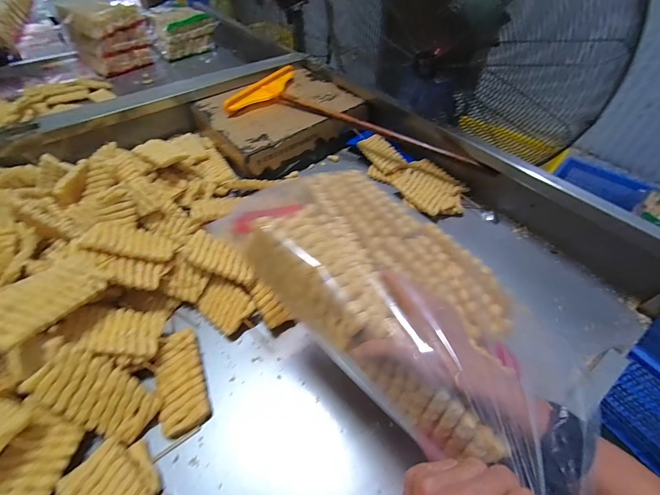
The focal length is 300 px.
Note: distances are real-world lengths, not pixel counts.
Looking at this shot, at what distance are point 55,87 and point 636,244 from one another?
1975mm

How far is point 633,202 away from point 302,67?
159.2 centimetres

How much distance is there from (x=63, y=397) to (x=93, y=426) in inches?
2.22

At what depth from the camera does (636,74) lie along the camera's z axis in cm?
129.5

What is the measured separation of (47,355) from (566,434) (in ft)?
1.99

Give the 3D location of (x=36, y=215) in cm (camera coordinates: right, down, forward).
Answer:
(-53.2, -5.9, 54.0)

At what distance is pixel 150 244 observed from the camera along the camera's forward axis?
564 millimetres

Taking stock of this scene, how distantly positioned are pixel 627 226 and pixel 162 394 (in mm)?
808

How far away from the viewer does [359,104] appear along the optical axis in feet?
2.97

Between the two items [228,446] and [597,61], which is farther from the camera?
[597,61]

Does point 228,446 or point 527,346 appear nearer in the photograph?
point 228,446

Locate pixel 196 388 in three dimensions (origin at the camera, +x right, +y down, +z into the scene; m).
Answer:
(-0.213, 0.226, 0.474)

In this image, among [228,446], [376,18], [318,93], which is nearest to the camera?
[228,446]

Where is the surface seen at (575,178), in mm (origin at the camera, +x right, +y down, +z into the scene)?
(1246, -349, 1513)

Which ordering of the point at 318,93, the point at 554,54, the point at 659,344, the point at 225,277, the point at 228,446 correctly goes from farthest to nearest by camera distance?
1. the point at 659,344
2. the point at 318,93
3. the point at 554,54
4. the point at 225,277
5. the point at 228,446

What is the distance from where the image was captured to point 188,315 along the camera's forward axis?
0.58 meters

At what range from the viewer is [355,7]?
2.815ft

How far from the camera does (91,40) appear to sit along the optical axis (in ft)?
4.26

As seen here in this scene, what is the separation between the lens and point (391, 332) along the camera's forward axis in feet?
0.97

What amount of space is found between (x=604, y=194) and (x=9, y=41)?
2645 millimetres

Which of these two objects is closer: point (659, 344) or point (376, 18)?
point (376, 18)

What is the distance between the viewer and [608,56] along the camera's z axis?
1.801 ft

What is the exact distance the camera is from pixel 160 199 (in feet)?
2.13
